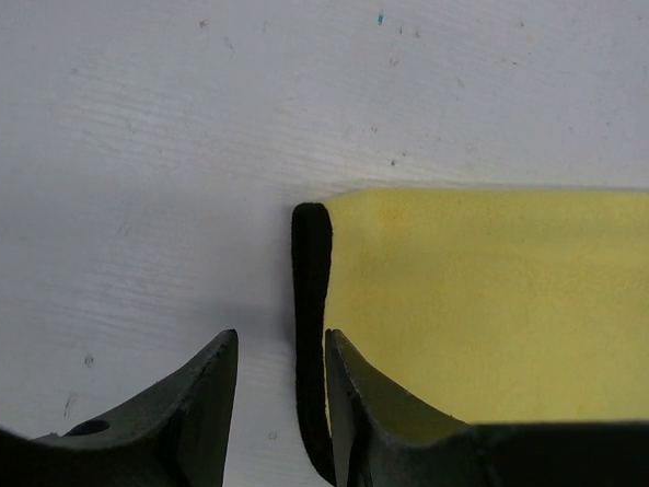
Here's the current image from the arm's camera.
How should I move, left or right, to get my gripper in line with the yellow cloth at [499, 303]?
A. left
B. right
B
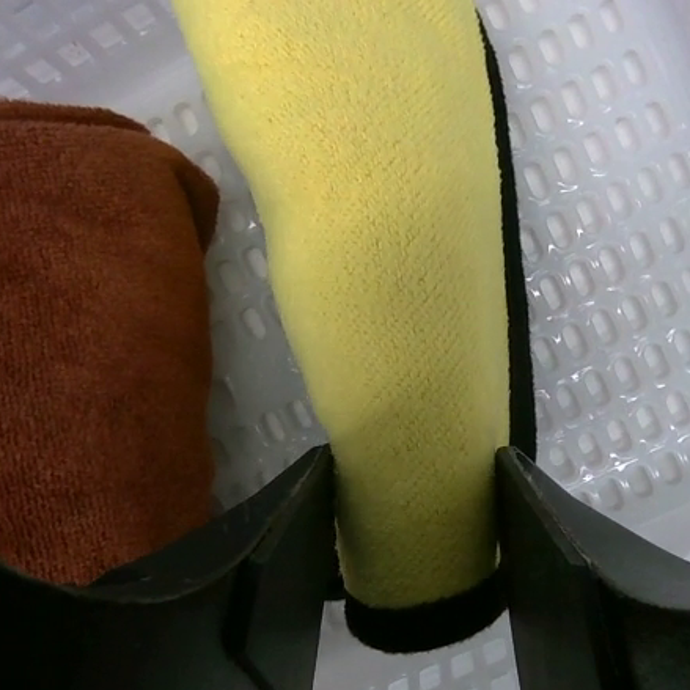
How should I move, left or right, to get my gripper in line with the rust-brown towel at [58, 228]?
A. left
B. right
A
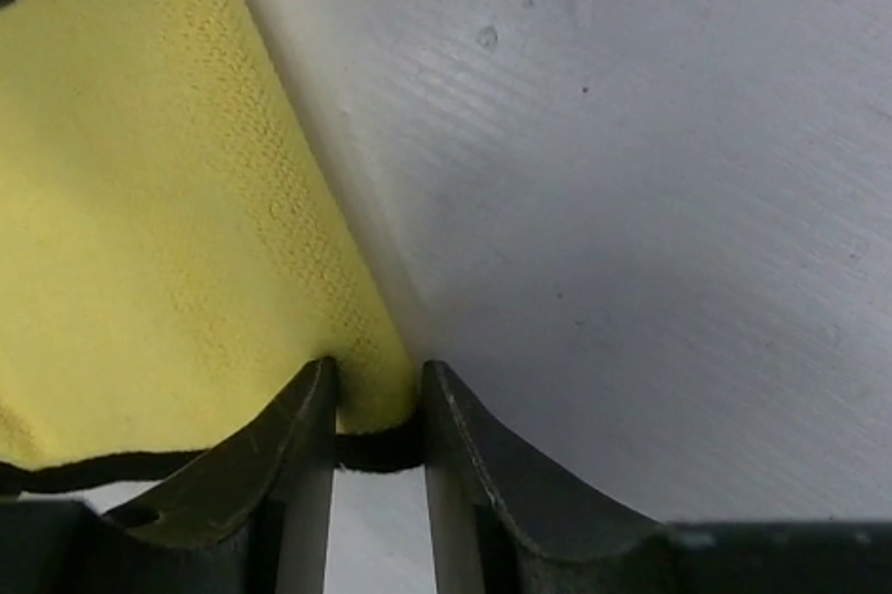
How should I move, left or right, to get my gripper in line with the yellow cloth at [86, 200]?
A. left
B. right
A
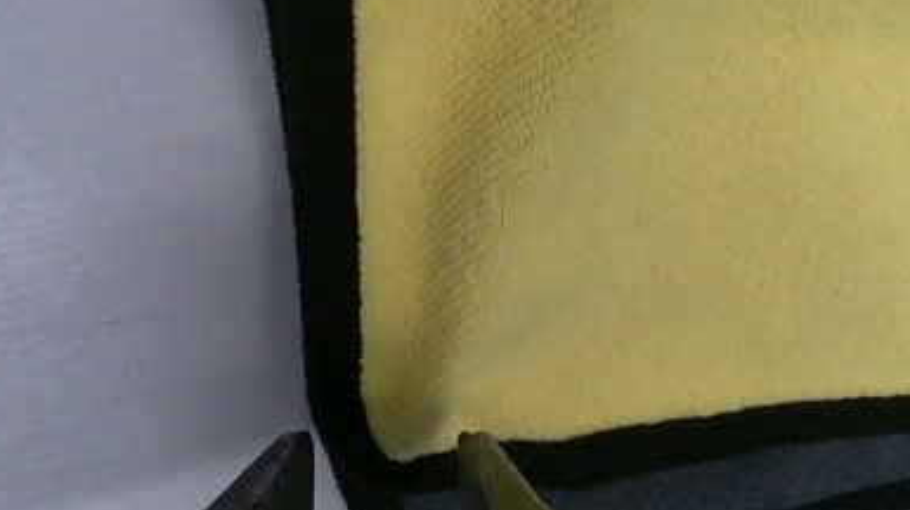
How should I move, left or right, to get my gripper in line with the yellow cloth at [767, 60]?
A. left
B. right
B
